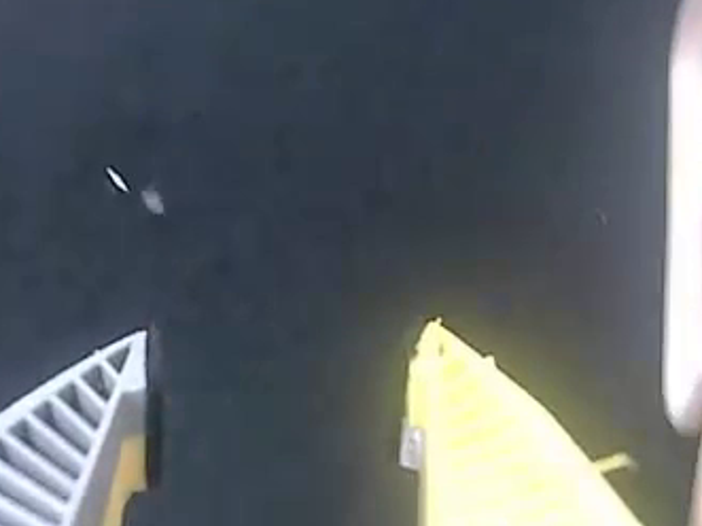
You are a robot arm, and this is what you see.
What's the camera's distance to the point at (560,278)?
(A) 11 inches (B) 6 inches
A
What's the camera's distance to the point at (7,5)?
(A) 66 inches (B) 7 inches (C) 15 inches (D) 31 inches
C
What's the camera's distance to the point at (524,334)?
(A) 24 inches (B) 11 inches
B
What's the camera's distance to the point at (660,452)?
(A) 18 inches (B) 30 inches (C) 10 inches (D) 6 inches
C
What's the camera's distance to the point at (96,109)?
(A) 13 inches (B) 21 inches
A
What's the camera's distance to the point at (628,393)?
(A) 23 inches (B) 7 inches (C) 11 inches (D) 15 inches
C
